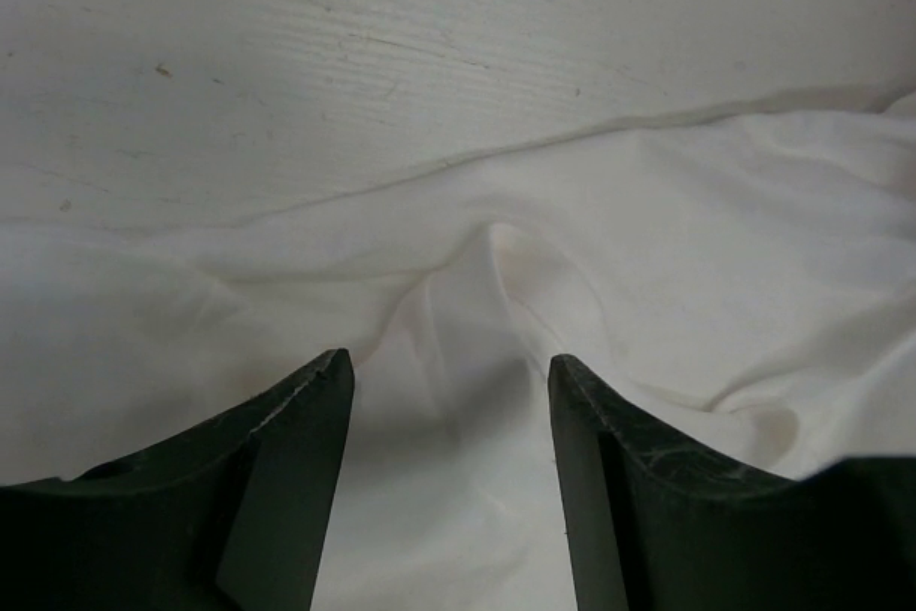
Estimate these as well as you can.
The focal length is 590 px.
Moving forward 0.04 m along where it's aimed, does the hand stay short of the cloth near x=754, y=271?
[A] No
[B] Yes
[B] Yes

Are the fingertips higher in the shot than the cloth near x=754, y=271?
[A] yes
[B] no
[B] no

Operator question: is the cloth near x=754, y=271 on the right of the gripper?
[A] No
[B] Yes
[B] Yes

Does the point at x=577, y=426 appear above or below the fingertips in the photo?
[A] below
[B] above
[A] below

